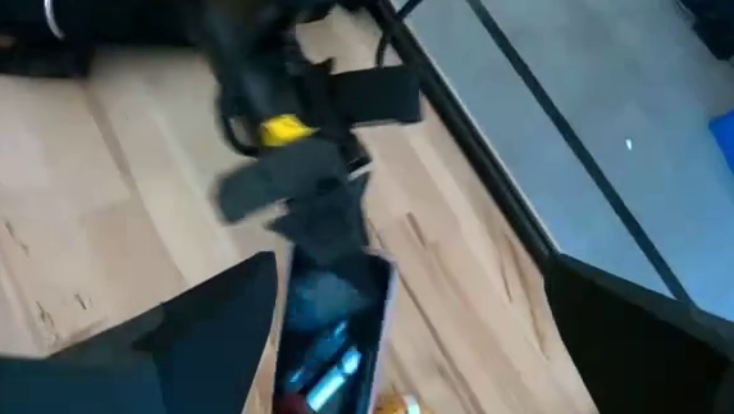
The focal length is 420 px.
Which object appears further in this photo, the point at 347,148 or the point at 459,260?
the point at 459,260

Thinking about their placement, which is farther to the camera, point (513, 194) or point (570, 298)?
point (513, 194)

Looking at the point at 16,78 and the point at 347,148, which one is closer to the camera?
the point at 347,148

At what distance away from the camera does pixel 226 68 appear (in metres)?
0.219

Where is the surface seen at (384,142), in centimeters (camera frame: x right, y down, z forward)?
(1.9, -6.7, 43.2)

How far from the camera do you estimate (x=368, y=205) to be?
1.314 ft

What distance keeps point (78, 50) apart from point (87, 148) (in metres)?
0.088

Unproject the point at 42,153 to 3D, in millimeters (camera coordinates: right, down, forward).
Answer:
(-257, -43, 332)

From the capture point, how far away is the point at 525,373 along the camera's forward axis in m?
0.389

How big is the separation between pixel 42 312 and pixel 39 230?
0.201ft

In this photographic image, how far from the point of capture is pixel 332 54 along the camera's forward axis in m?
0.450

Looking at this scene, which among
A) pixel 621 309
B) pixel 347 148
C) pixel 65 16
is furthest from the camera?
pixel 65 16

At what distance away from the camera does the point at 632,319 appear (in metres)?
0.075

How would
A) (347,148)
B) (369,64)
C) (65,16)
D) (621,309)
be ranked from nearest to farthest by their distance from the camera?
(621,309) < (347,148) < (65,16) < (369,64)

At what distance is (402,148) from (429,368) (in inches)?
8.56

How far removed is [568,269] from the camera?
3.77 inches

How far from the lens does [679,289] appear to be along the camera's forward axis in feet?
5.366

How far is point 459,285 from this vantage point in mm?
402

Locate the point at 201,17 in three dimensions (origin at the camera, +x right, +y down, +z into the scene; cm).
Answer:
(-8.8, -10.2, 22.3)

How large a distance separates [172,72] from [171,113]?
0.144 feet

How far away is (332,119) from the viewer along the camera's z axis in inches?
8.98

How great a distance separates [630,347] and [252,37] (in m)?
0.210

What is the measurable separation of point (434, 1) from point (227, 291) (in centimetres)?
193.6
